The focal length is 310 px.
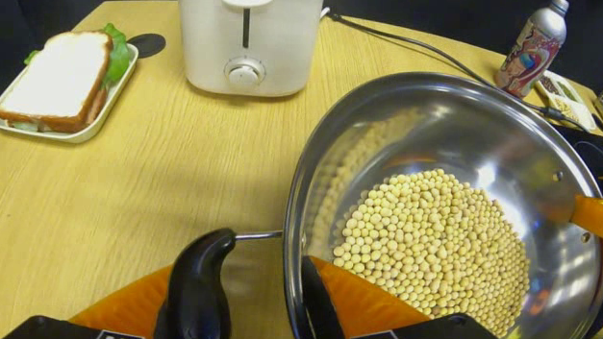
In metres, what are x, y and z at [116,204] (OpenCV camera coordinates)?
(-0.133, 0.033, 0.196)

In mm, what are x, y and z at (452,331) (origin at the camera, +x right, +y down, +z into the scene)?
(49, 59, 76)

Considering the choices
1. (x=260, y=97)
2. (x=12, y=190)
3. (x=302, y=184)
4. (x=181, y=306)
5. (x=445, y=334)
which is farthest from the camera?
(x=260, y=97)

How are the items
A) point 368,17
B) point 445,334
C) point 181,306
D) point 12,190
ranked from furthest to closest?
point 368,17 > point 12,190 > point 181,306 > point 445,334

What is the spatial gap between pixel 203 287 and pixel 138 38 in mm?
346

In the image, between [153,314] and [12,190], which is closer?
[153,314]

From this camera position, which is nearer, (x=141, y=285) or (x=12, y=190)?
(x=141, y=285)

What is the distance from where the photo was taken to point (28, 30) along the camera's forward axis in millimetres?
349

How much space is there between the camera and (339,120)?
0.17 m

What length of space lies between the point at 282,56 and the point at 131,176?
16.3 centimetres

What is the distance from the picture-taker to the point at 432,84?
0.20 m

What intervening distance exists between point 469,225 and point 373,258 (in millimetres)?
92

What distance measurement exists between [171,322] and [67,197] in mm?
169

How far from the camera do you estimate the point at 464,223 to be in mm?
219

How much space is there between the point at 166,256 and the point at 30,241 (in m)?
0.11

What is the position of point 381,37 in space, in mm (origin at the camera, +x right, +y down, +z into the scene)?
(122, -211, 400)

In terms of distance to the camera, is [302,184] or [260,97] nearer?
[302,184]

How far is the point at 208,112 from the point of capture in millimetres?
261

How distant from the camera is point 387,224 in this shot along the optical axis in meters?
0.21

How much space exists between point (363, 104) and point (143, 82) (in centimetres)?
22.1

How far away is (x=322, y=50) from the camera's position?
354mm

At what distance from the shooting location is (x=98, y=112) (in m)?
0.22

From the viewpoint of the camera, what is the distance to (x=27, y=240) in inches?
6.18
